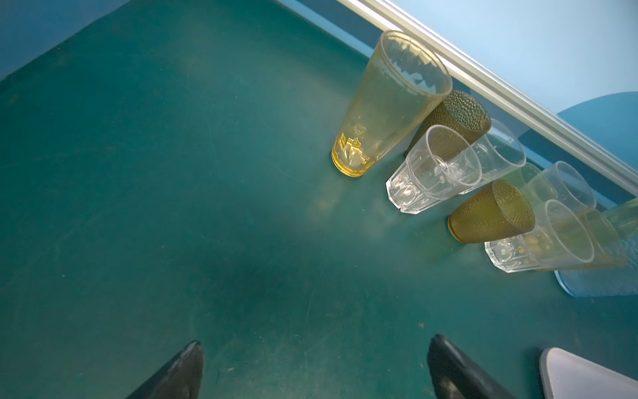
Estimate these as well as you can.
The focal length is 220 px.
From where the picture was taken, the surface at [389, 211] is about 31.6 centimeters away.
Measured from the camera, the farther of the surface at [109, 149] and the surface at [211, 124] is the surface at [211, 124].
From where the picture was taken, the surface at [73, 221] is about 18.6 centimeters away.
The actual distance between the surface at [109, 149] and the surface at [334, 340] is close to 28.1 centimeters.
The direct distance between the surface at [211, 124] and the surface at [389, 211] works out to 25.4 centimeters.
